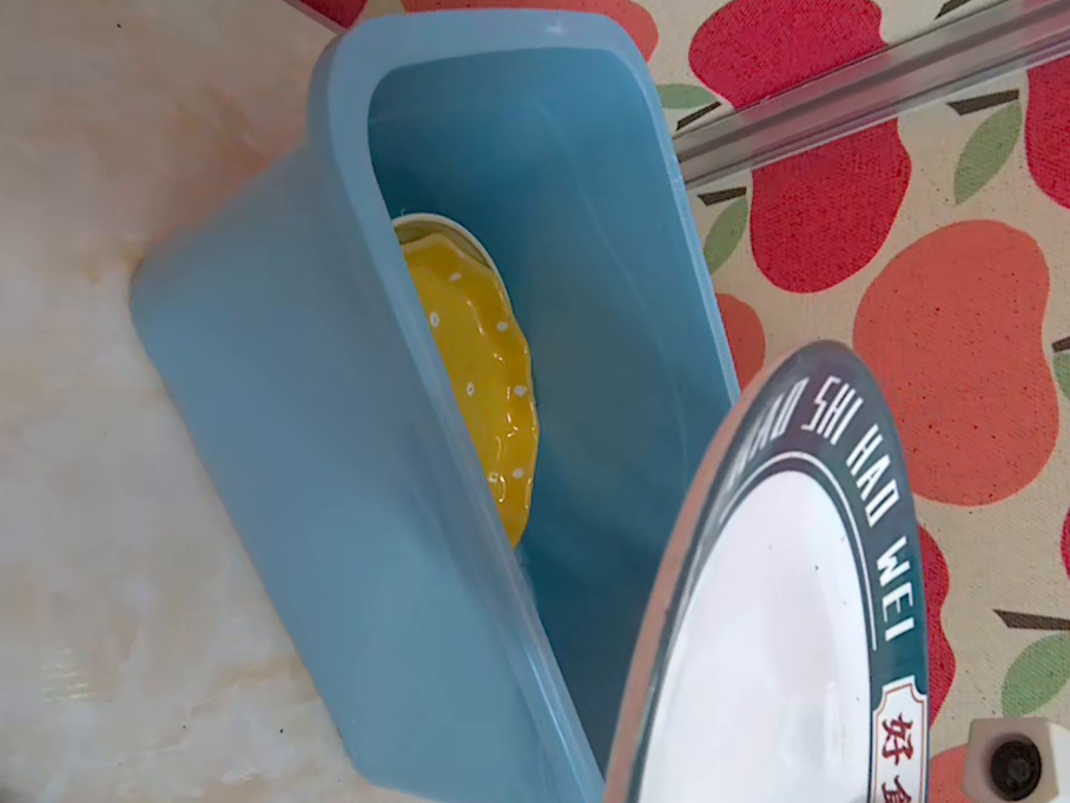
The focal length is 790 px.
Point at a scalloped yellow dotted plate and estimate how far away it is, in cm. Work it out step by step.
Pixel: (474, 370)
Opposite edges: (435, 217), (533, 485)
Size in pixels = sqrt((533 - 435)**2 + (485 - 217)**2) = 285 px
Actual size ~ 16.2 cm
Depth = focal length * actual size / size in pixels = 790 * 16.2 / 285 = 44.9 cm
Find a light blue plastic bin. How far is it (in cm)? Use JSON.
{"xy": [335, 456], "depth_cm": 31.1}
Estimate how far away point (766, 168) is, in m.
0.65
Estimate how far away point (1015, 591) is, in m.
0.54
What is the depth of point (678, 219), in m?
0.41
